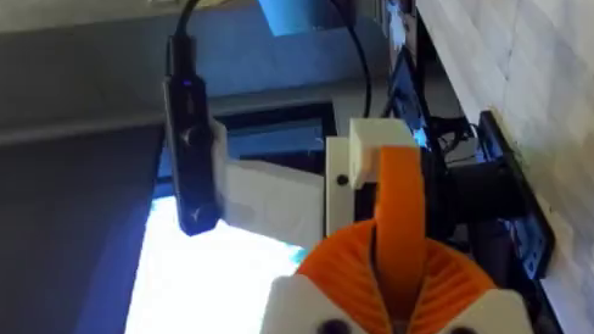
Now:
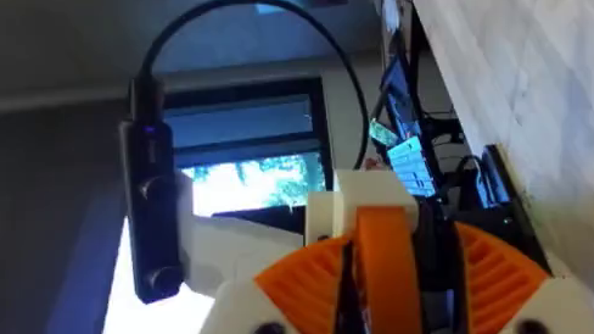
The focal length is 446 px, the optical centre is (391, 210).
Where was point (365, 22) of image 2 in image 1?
[374, 48]
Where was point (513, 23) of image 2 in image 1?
out of view
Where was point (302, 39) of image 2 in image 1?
[315, 64]
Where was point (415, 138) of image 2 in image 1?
[422, 132]
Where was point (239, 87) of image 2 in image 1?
[254, 112]
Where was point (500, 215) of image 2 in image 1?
[495, 166]
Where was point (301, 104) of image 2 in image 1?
[313, 128]
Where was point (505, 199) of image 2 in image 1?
[499, 154]
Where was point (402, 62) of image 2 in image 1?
[408, 65]
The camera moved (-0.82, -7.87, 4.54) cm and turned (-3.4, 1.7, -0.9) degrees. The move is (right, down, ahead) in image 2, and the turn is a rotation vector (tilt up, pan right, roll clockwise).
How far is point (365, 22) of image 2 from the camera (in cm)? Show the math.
In image 1: (374, 48)
Lens distortion: small
Corrected for the turn = (374, 48) rotated by (3.4, -1.7, 0.9) degrees = (363, 17)
Disparity in y = 17 - 22 = -5 px, too small to triangulate
Depth ≈ 427.8 cm
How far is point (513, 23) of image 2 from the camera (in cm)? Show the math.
In image 1: out of view, so can't triangulate
Depth ≈ 40.0 cm
